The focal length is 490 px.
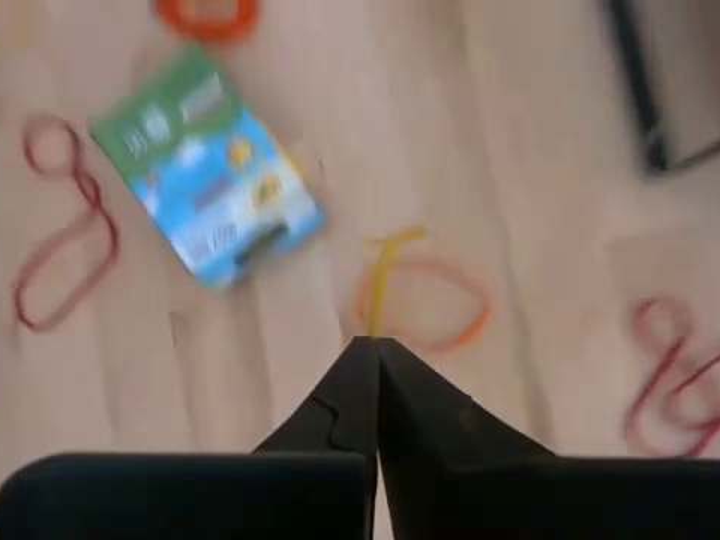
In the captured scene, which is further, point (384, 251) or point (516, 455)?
point (384, 251)

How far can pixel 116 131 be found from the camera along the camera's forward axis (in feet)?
0.793

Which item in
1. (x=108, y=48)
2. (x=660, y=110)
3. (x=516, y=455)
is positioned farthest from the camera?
(x=108, y=48)

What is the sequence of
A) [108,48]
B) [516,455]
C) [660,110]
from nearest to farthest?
[516,455]
[660,110]
[108,48]

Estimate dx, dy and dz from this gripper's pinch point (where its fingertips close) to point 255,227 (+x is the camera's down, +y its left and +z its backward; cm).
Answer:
(-4.0, 5.6, -12.7)

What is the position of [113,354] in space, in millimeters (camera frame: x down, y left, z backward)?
(48, 138, -264)

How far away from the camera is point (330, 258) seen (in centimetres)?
25.7

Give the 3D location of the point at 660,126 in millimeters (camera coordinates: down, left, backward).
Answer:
(-71, -148, -246)

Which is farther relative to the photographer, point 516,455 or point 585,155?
point 585,155

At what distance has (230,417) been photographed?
25.7 centimetres

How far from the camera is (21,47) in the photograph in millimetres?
278

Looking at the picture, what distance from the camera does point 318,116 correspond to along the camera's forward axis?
0.857ft

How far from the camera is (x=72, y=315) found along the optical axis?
267 millimetres

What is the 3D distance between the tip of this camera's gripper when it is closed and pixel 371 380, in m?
0.028

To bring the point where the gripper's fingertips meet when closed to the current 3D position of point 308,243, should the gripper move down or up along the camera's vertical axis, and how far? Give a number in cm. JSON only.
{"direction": "up", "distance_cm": 3.3}

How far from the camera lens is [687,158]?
0.804 ft

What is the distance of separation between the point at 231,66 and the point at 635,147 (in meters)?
0.215

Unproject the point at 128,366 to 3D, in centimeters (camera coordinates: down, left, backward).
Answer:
(5.4, 12.9, -26.3)

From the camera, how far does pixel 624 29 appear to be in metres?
0.251

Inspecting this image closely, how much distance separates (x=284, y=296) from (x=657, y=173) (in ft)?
0.646

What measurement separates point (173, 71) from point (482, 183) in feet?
0.548

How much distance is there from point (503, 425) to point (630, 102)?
239mm

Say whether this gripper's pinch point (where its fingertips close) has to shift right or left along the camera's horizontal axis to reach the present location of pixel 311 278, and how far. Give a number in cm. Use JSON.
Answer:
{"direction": "left", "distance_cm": 3.1}

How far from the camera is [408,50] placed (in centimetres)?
25.9

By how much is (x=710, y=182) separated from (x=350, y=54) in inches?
7.53
